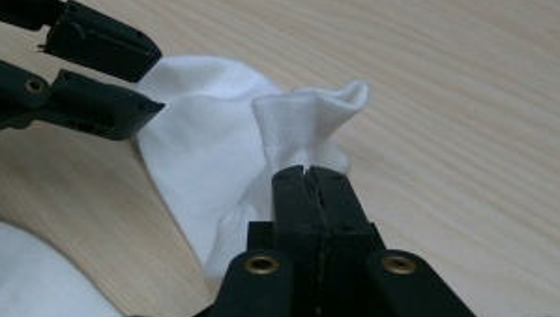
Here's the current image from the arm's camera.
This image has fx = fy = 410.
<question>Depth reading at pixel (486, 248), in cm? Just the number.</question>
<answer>17.4</answer>
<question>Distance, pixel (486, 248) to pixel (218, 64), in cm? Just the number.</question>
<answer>15.3</answer>
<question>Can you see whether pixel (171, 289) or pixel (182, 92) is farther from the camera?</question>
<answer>pixel (182, 92)</answer>
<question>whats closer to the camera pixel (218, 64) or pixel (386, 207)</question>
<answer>pixel (386, 207)</answer>
